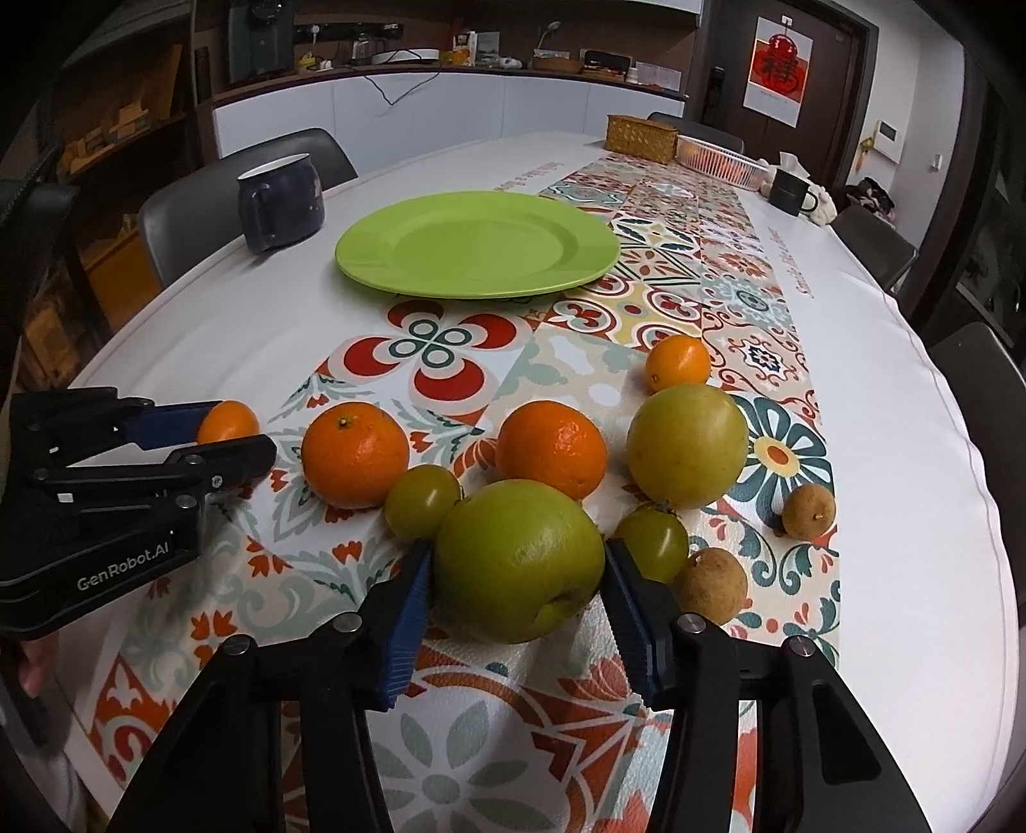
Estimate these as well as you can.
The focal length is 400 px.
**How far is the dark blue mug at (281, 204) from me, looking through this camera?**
~267 mm

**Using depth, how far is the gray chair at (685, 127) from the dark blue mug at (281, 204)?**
~1362 mm

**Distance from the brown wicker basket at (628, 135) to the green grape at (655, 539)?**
~946 mm

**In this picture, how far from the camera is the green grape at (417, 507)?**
~123 mm

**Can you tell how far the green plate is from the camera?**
~286 mm

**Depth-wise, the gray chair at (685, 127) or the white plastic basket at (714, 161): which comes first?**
The white plastic basket

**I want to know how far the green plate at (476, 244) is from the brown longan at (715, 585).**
~286 mm

